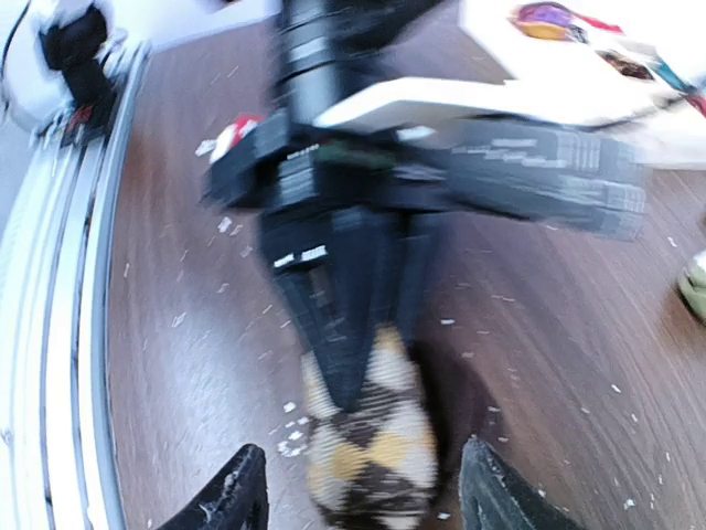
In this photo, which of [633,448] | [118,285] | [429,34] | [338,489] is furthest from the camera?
[429,34]

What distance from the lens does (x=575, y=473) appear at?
0.147 meters

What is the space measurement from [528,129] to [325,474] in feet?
0.429

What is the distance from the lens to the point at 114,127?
1.106 feet

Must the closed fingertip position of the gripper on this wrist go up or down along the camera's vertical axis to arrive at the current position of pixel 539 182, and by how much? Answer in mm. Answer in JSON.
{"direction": "up", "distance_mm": 72}

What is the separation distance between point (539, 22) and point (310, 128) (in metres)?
0.374

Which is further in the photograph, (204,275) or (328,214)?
(204,275)

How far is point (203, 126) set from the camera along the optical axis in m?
0.322

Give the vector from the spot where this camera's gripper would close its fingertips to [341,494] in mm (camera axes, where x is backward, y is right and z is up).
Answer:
(-26, -8, -29)

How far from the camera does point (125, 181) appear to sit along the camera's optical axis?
0.283 meters

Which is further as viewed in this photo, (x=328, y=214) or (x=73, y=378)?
(x=73, y=378)

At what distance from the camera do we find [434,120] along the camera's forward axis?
0.108 m

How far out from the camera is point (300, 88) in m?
0.133

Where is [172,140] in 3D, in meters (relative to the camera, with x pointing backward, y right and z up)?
(-0.313, -0.176, 0.115)

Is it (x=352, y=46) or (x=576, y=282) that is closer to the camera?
(x=352, y=46)

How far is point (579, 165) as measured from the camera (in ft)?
0.218

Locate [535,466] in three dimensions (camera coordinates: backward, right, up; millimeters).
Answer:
(-152, 87, -101)

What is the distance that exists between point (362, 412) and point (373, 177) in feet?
0.276

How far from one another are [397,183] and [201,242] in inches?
6.47

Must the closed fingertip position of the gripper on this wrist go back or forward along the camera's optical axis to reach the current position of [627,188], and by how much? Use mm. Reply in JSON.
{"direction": "back", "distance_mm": 31}

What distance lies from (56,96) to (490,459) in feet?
2.134

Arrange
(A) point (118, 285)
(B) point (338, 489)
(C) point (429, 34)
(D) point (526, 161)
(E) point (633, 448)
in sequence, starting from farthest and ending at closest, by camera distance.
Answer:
(C) point (429, 34)
(A) point (118, 285)
(E) point (633, 448)
(B) point (338, 489)
(D) point (526, 161)

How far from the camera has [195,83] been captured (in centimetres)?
38.3

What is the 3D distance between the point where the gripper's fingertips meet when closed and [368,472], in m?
0.033

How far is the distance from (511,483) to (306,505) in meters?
0.117

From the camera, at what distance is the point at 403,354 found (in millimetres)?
139

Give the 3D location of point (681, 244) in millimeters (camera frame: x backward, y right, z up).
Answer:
(-228, 266, 14)
